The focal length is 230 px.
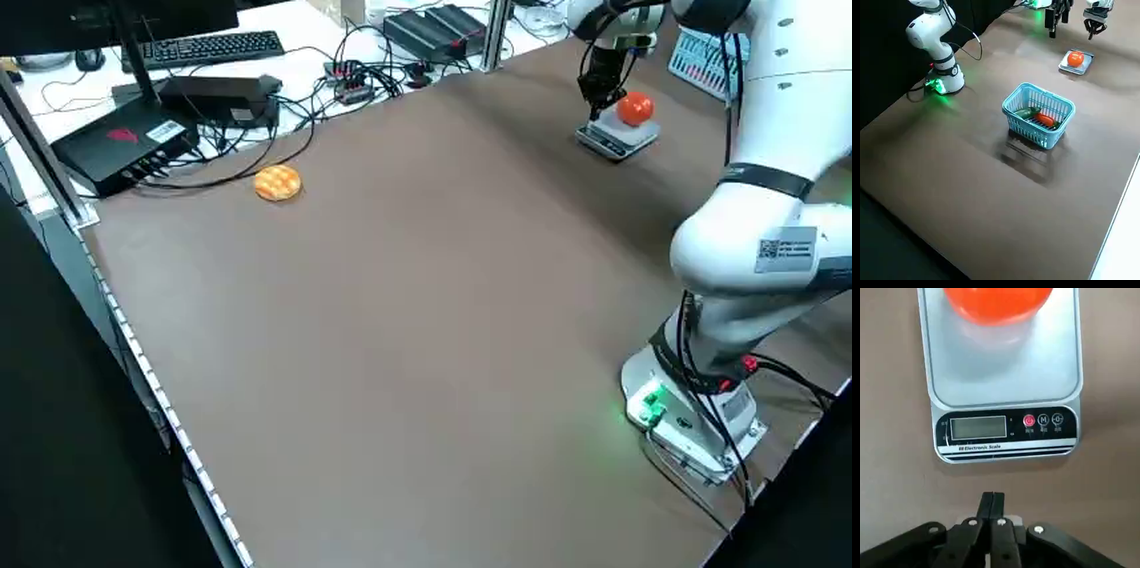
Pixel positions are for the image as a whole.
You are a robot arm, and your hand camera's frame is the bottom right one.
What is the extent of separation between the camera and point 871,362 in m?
0.238

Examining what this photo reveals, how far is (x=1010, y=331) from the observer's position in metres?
0.207

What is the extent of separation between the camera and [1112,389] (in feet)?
0.821

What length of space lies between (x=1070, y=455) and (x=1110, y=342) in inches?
5.20

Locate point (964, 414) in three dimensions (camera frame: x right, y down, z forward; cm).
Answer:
(-3.5, -1.3, 22.5)

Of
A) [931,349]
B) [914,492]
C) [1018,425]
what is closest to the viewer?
[931,349]

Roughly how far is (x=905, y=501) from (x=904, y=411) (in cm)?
9.9

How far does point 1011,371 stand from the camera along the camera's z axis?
0.686 feet

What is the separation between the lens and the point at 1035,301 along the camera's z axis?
162 millimetres

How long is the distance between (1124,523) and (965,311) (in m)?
0.279

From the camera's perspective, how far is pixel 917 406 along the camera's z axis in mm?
243

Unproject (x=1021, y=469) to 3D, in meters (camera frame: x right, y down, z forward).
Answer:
(0.024, 0.046, 0.251)

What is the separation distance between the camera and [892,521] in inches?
9.82

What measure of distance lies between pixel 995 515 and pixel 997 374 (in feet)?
0.430

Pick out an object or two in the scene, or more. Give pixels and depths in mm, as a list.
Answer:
- scale (1002, 369): 209 mm
- tomato (996, 302): 156 mm

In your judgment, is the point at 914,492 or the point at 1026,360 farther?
the point at 914,492

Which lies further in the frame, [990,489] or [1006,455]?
[990,489]

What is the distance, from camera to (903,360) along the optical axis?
239 mm
